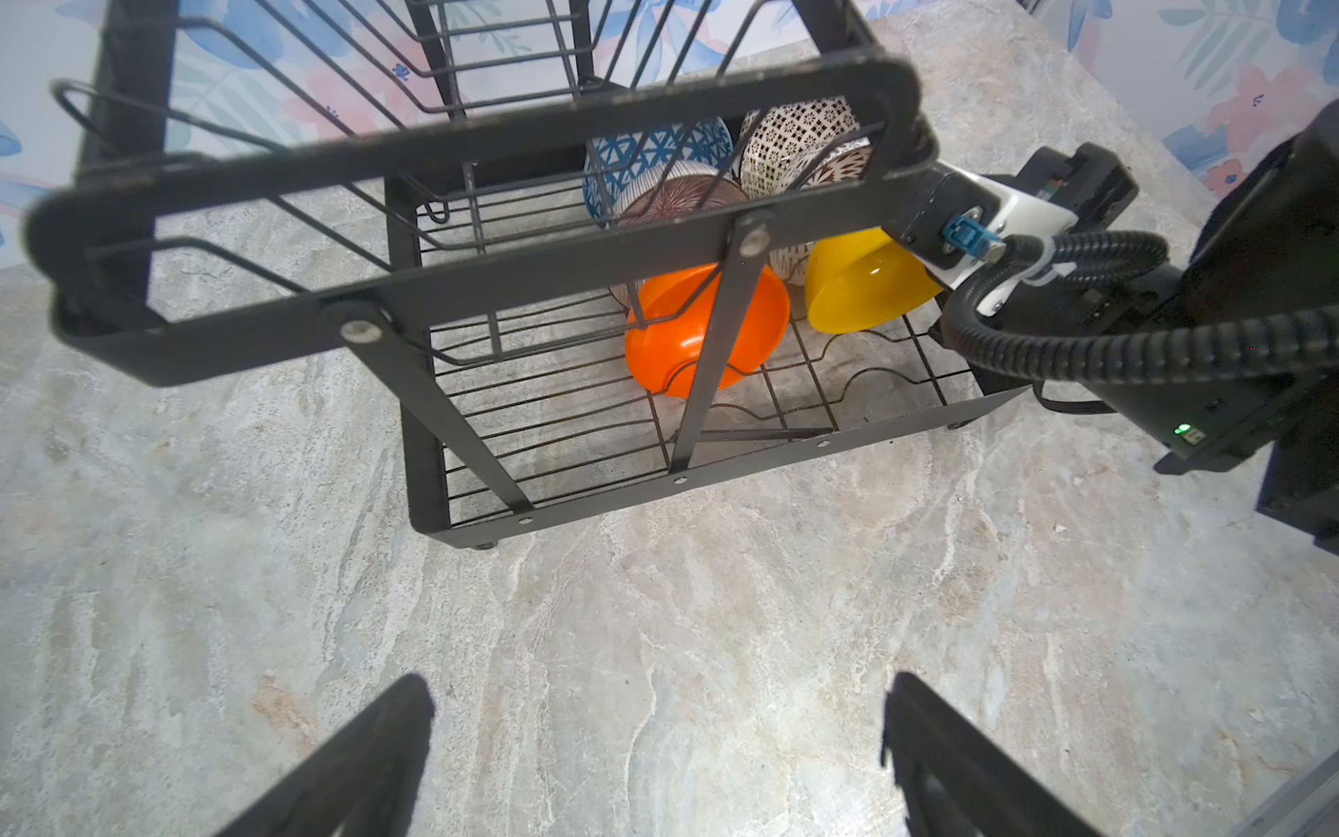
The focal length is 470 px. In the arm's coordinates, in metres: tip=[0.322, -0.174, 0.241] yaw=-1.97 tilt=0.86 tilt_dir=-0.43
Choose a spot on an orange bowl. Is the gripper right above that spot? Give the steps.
Orange bowl: pixel (671, 353)
Going straight down, the gripper lands at: (642, 658)
Error right in the image ≈ 0.019 m
Error up in the image ≈ 0.184 m
Image right, in the arm's axes = (cos(yaw), sin(yaw)) = (cos(-1.97), sin(-1.97)) = (-0.389, -0.921)
Image up, in the arm's axes = (-sin(yaw), cos(yaw)) = (0.921, -0.389)
Move = error right × image right + error up × image up = 0.019 × (-0.389, -0.921) + 0.184 × (0.921, -0.389) = (0.162, -0.089) m
Target = tip + move = (0.322, -0.174) + (0.162, -0.089) = (0.484, -0.263) m
Length of the move = √(0.162² + (-0.089)²) = 0.185 m
Lined up (within 0.02 m)? 0.185 ≥ 0.02, so no
